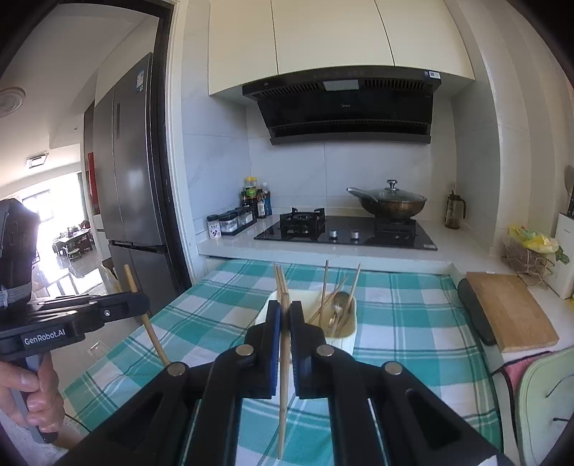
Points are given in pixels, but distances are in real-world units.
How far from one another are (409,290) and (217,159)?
1024 mm

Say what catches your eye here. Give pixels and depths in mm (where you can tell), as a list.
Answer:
- wooden cutting board (509, 308)
- fridge (133, 172): 898 mm

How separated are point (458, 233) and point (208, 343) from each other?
44.04 inches

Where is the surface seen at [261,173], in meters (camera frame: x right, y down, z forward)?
(-0.135, -0.468, 1.330)

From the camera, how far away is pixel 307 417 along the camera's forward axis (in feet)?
0.91

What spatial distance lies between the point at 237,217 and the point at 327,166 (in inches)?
22.98

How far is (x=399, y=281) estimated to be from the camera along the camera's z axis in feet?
2.04

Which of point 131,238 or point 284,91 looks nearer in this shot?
point 284,91

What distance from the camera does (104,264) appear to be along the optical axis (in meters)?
1.55

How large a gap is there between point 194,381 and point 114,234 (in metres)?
1.60

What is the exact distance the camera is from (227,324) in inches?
20.46

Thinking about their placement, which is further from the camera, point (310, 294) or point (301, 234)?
point (301, 234)

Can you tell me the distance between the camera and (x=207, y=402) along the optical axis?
0.05m

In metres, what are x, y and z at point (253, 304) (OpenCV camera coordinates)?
(-0.083, 0.158, 0.601)

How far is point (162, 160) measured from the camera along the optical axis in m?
0.77

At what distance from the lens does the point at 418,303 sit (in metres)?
0.51

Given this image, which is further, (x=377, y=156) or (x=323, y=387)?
(x=377, y=156)

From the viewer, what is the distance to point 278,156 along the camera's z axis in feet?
4.12
